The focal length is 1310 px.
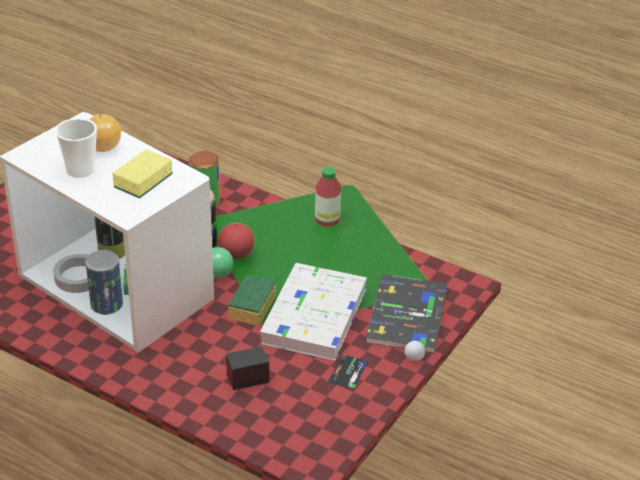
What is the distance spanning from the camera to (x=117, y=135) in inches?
101.54

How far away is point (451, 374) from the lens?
356.6 centimetres

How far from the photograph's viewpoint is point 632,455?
3.344m

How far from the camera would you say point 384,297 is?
2717 millimetres

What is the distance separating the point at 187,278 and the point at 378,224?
0.519 metres

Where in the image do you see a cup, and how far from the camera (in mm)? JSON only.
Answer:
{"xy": [77, 146], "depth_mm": 2479}

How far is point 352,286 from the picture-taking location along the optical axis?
8.908 ft

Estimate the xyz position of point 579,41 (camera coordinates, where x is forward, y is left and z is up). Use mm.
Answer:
(5027, -992, 759)

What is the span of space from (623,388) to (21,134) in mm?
2177

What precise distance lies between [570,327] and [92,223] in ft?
4.942

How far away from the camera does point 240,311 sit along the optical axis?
8.700 ft

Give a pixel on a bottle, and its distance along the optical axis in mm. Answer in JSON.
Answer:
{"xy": [328, 199], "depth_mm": 2880}

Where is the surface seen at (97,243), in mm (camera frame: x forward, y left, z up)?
(2794, 473, -7)

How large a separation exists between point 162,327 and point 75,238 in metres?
0.358

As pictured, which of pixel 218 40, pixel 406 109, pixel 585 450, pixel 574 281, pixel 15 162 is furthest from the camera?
pixel 218 40

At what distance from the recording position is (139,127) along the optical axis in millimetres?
4496

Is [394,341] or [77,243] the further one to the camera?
[77,243]

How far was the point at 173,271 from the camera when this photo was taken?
101.36 inches

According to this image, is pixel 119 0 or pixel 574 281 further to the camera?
pixel 119 0
